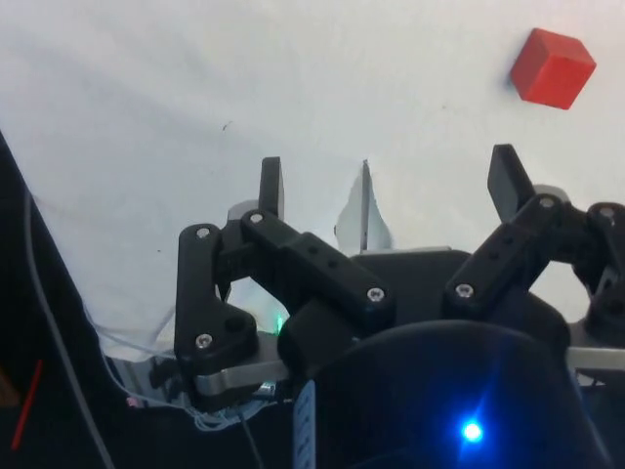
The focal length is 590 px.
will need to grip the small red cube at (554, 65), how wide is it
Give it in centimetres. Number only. 7
